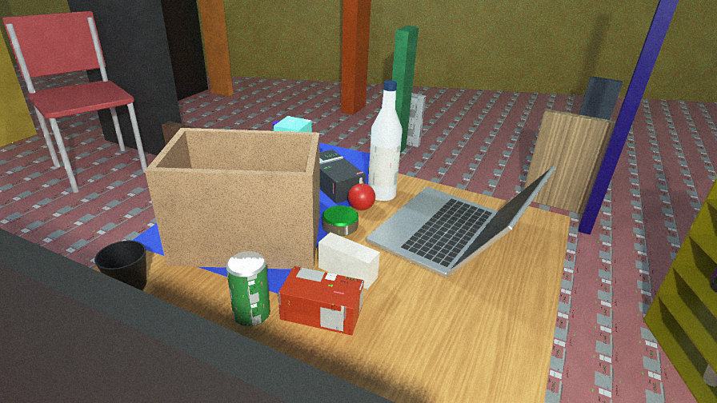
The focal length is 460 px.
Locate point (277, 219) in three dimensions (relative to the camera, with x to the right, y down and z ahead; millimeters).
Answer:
(-156, 35, 874)

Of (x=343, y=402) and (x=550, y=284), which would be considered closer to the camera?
(x=343, y=402)

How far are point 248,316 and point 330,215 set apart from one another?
13.33 inches

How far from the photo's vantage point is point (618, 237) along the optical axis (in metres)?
2.354

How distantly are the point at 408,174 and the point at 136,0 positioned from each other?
180.2 centimetres

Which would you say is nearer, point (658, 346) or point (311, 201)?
point (311, 201)

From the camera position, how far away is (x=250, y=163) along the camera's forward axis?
3.341ft

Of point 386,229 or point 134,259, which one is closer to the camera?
point 134,259

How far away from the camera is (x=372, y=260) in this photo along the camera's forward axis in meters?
0.874

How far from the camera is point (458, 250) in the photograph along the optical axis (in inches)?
39.19

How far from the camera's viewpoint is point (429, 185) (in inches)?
49.95

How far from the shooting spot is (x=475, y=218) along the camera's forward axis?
43.62 inches

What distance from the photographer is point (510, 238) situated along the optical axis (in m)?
1.065

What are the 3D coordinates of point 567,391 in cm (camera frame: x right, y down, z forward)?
(71.4, 64.8, 155.3)

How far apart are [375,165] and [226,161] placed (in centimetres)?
35.9

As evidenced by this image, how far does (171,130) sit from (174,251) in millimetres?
2027

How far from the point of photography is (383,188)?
45.95 inches
